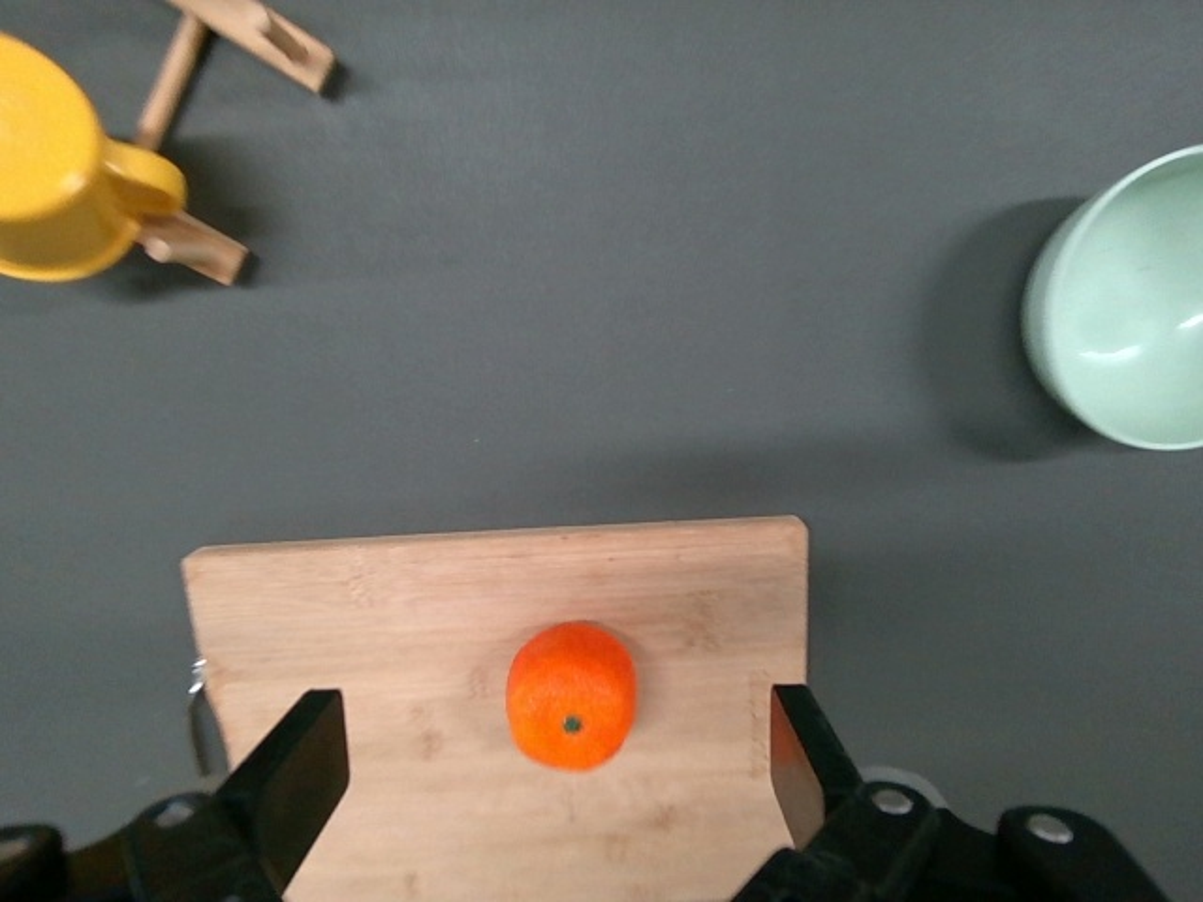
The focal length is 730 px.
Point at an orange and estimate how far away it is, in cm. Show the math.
Pixel: (570, 686)
Edges: (571, 622), (571, 769)
Apparent size = 769 - 622 = 147 px
True size ≈ 7.1 cm
Distance from the camera = focal length · true size / apparent size = 730 · 7.1 / 147 = 35.3 cm
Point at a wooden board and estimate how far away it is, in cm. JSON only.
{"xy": [416, 621], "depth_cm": 39.3}
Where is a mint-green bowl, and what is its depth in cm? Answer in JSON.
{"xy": [1113, 305], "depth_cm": 37.2}
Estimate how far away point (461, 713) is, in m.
0.406
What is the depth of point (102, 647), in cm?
40.5
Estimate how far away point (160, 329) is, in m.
0.369
